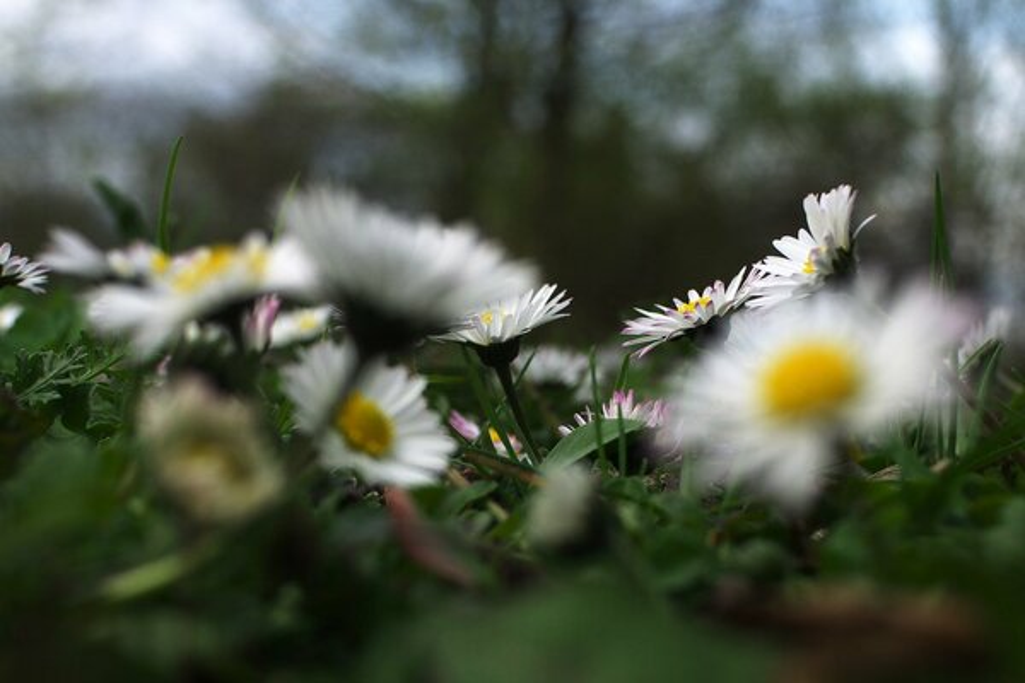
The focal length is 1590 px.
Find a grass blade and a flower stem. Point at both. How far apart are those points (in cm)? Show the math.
Grass blade: at (168, 200), depth ≈ 24.1 cm
Flower stem: at (516, 410), depth ≈ 23.2 cm
Gap in the image plane ≈ 6.2 cm
Depth gap = 24.1 − 23.2 = 0.9 cm
Total distance = √(gap in the image plane² + depth gap²) = √(6.2² + 0.9²) = 6.3 cm
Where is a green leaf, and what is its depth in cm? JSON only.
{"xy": [588, 441], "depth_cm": 22.2}
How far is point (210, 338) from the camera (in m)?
0.18
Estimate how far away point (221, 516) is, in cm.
15.0
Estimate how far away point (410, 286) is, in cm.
16.4
